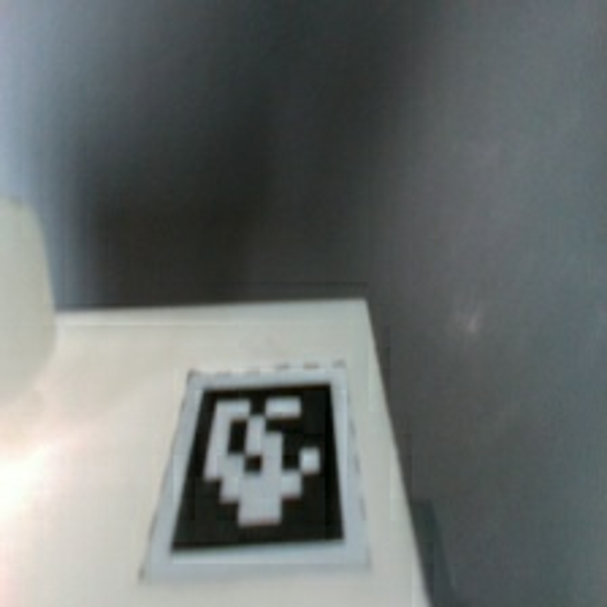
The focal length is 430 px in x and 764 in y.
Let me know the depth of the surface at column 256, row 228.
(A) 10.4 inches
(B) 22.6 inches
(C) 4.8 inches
C
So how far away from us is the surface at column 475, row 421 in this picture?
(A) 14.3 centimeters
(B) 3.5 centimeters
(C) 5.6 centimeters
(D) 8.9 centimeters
A
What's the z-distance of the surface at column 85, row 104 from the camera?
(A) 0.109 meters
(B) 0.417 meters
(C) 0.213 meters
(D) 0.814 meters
A
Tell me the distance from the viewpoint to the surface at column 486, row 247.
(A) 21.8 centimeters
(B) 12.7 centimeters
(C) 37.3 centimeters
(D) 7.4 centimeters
B
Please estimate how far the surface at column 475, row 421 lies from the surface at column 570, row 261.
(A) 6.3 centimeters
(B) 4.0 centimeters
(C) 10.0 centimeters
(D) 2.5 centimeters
B
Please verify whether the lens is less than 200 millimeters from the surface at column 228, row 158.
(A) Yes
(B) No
A
